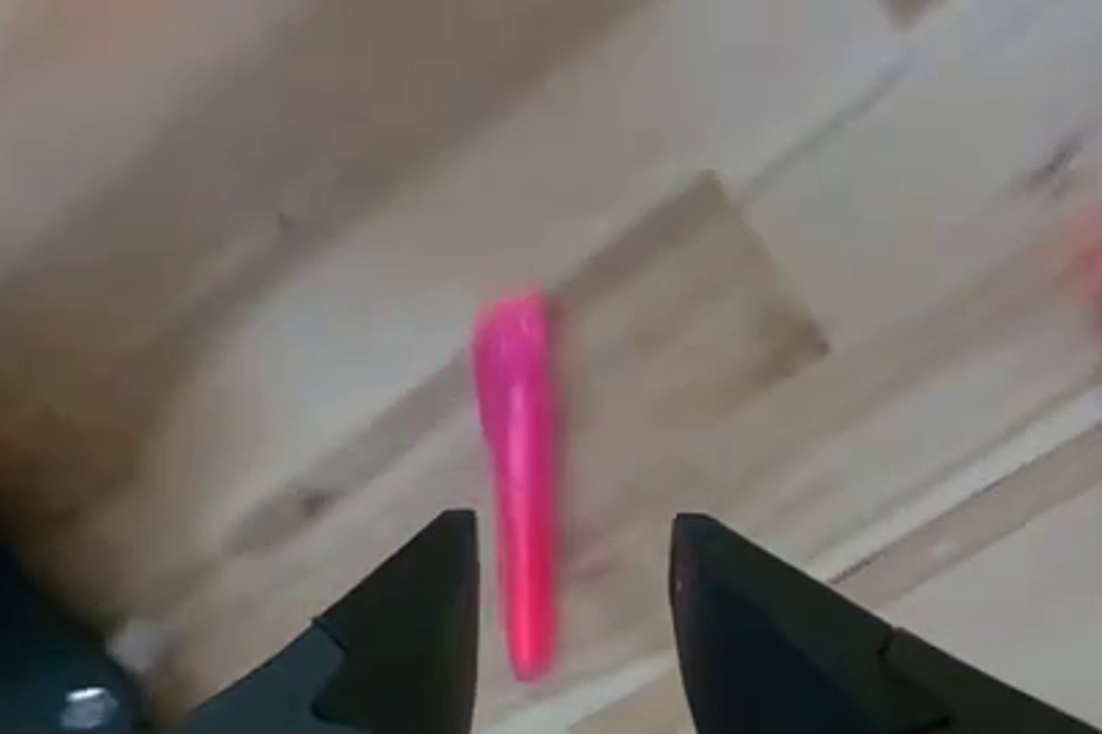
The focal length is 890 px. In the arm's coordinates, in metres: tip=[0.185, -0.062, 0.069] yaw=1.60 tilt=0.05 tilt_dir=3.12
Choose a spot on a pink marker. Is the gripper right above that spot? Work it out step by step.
Pink marker: at (516, 467)
Where the gripper would land: (558, 393)
Error right in the picture: about -0.008 m
Error up in the picture: about -0.015 m
Picture right, in the arm's axes = (cos(yaw), sin(yaw)) = (cos(1.60), sin(1.60)) = (-0.029, 1.000)
Picture up, in the arm's axes = (-sin(yaw), cos(yaw)) = (-1.000, -0.029)
Move = error right * picture right + error up * picture up = -0.008 * (-0.029, 1.000) + (-0.015) * (-1.000, -0.029) = (0.015, -0.008) m
Goal = tip + move = (0.185, -0.062) + (0.015, -0.008) = (0.200, -0.070) m
Length of the move = sqrt(0.015^2 + (-0.008)^2) = 0.017 m
Lined up (within 0.02 m)? 0.017 < 0.02, so yes
